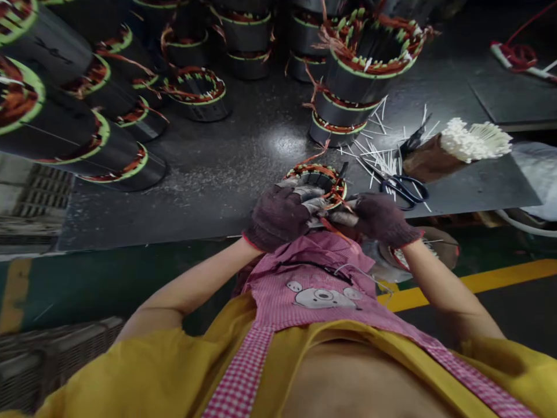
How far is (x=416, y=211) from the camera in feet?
1.179

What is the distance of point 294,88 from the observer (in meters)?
0.473

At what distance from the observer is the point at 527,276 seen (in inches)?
38.96

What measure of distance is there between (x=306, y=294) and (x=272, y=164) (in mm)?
357

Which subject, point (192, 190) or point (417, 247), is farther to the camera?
point (192, 190)

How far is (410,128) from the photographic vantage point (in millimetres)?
424

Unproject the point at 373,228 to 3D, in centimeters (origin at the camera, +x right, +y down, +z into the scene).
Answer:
(14.9, 4.1, 27.1)

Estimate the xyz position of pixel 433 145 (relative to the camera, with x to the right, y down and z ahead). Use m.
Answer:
(0.286, -0.154, 0.303)

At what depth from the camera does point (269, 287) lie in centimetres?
34.4

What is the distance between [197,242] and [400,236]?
3.802 feet

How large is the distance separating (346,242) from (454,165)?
0.354 meters

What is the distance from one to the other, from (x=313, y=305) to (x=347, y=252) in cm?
25.7

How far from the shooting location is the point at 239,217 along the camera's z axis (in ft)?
1.219

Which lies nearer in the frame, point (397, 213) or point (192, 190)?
point (397, 213)

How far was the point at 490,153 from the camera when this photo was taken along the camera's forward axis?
0.837ft

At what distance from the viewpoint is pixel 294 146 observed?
42.5 centimetres

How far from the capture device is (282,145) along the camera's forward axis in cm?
42.5

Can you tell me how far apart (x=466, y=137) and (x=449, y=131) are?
0.094ft

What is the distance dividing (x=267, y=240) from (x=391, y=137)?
17.34 inches

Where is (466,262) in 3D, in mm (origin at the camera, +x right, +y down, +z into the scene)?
(1116, 427, 963)
